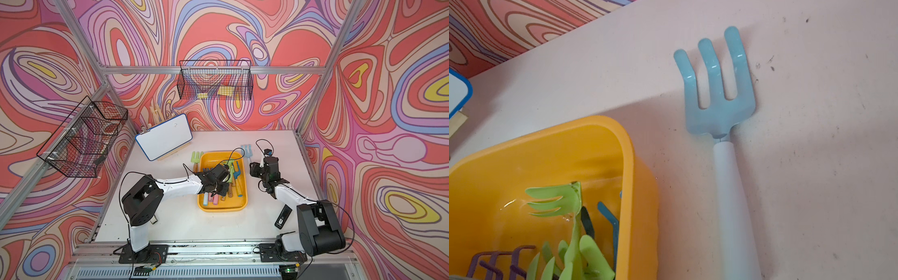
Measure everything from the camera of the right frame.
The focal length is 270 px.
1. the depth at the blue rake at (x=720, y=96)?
The camera is 253 mm from the blue rake at (x=720, y=96).
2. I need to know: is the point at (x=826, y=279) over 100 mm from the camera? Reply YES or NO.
YES.
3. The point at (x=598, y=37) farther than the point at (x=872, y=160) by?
The point at (x=598, y=37) is 234 mm farther back.
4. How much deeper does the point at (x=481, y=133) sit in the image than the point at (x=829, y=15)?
by 182 mm
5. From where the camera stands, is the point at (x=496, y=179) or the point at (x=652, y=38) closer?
The point at (x=496, y=179) is nearer.
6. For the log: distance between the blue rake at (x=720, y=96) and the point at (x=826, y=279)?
Somewhere around 158 mm.
